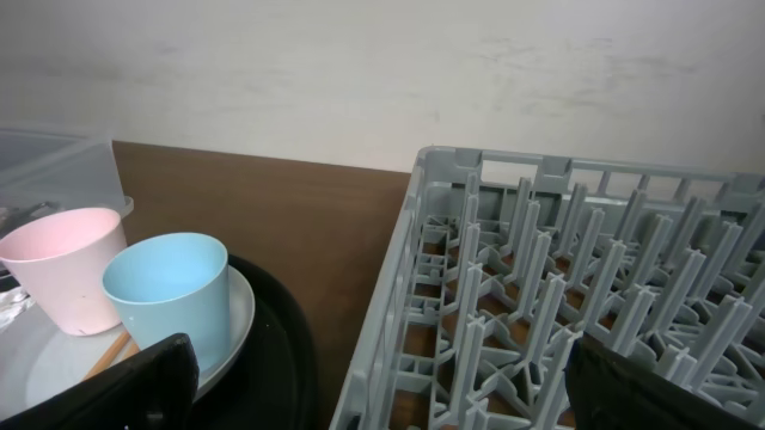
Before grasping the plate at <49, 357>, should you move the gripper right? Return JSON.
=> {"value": false}
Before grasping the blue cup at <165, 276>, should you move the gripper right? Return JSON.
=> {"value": false}
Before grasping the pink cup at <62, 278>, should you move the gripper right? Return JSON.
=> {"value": false}
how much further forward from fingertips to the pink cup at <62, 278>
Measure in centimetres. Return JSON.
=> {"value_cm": 15.5}
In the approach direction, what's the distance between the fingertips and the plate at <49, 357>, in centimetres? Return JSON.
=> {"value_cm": 14.8}
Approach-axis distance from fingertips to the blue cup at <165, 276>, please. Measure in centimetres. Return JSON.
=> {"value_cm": 17.0}
